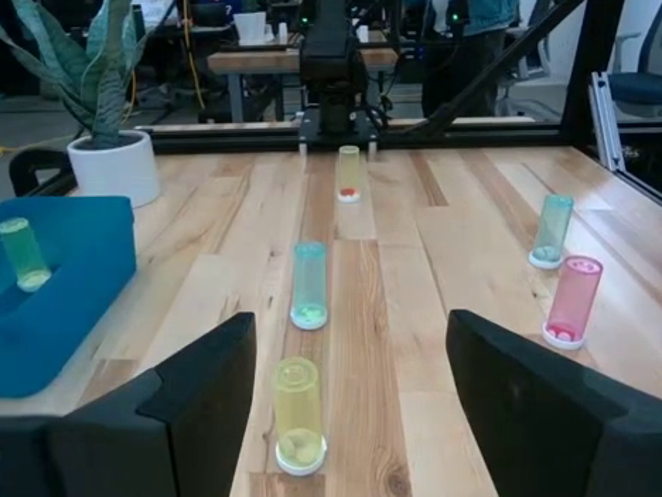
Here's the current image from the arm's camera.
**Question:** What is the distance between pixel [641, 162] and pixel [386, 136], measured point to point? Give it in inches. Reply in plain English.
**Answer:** A straight line from pixel [641, 162] to pixel [386, 136] would be 16.3 inches long.

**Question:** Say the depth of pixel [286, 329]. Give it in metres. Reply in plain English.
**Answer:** The distance from the camera to pixel [286, 329] is 0.350 metres.

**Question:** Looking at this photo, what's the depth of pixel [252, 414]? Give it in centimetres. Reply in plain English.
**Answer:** Seen from the camera, pixel [252, 414] lies at a depth of 27.8 centimetres.

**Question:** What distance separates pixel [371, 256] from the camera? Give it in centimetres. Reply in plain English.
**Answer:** The range from the camera to pixel [371, 256] is 44.4 centimetres.

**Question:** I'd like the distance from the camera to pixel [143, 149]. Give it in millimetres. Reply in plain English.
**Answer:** Seen from the camera, pixel [143, 149] lies at a depth of 549 millimetres.

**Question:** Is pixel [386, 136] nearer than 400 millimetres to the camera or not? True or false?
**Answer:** False.

